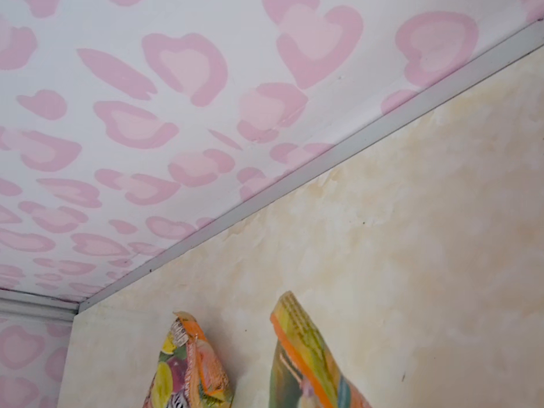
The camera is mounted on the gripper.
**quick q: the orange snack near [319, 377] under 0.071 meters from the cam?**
Nope.

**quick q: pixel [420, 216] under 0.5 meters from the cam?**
Yep.

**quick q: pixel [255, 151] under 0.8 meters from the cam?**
Yep.

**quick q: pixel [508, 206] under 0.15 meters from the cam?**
Nope.

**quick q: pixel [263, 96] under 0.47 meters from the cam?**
Yep.

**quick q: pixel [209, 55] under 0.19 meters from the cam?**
Nope.

